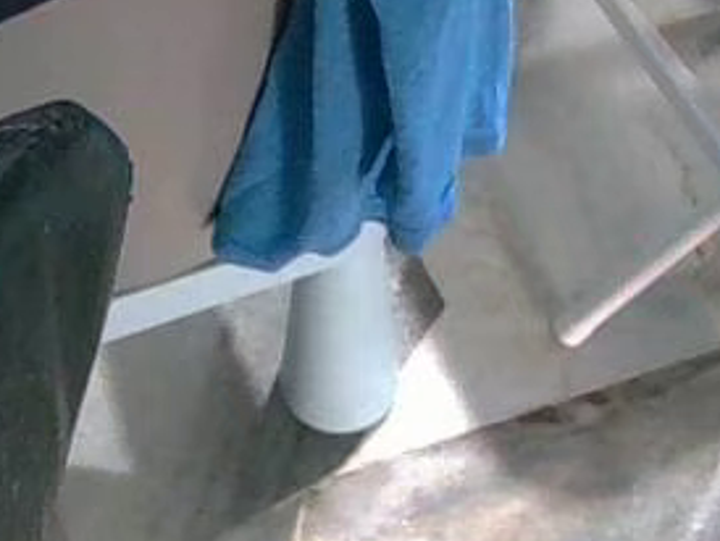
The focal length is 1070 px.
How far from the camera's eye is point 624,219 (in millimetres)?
871

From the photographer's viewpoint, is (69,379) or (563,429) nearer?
(69,379)

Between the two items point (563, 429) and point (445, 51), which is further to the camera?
point (563, 429)

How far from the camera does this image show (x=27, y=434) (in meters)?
0.081

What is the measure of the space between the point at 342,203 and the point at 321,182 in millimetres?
19

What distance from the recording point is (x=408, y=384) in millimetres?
796

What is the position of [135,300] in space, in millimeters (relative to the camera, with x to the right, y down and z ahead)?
(-103, 13, 498)

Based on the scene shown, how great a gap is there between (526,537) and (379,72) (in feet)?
1.636

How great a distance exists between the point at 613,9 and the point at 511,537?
0.396 meters

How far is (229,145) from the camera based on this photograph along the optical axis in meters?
0.391

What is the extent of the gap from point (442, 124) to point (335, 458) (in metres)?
0.453

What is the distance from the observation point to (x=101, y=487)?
75.0 centimetres

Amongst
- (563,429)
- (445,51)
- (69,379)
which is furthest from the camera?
(563,429)

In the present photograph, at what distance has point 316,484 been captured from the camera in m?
0.759

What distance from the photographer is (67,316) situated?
8.8 cm

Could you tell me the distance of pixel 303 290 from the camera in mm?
665

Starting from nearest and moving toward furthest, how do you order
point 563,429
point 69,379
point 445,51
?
point 69,379 < point 445,51 < point 563,429

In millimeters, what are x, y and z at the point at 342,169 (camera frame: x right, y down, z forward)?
(-6, -36, 376)

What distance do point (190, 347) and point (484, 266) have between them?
235 millimetres

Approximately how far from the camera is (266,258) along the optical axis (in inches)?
16.88

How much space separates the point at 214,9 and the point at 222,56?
0.091 ft

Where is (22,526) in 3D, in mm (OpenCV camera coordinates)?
(-25, 19, 82)

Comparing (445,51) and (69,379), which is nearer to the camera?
(69,379)
